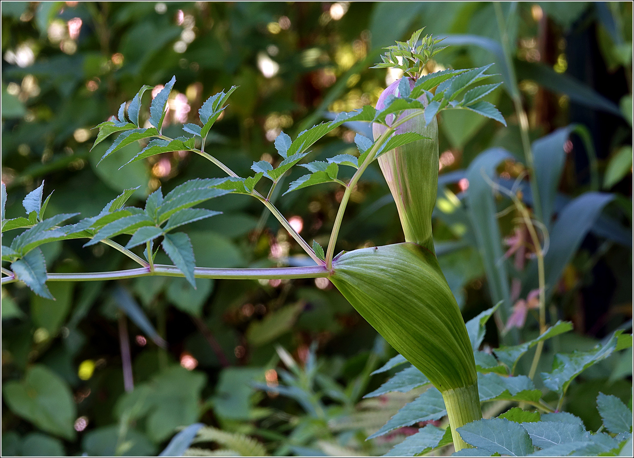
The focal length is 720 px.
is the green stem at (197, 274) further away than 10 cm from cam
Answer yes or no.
Yes.
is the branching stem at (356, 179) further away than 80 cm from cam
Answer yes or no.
No.
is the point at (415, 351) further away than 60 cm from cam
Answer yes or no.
No.
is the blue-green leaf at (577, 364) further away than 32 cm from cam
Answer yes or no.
Yes.
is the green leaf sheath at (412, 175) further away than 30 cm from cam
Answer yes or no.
Yes.
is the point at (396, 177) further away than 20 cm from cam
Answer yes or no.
Yes.
